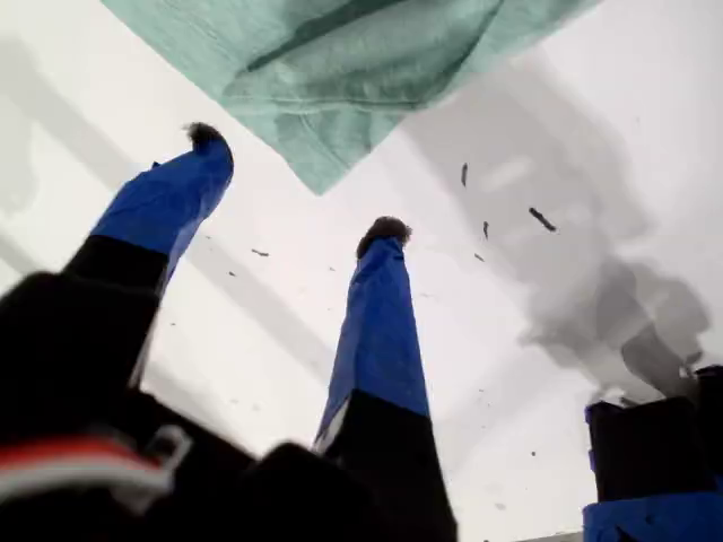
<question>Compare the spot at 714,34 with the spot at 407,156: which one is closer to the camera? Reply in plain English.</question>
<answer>When the spot at 714,34 and the spot at 407,156 are compared by distance to the camera, the closer is the spot at 714,34.</answer>
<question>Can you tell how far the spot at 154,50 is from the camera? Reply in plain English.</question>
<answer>The depth at the spot at 154,50 is 10.0 in.</answer>
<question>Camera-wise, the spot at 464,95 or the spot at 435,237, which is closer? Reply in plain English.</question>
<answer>Weighing the spot at 464,95 against the spot at 435,237 for camera distance, the nearer is the spot at 464,95.</answer>
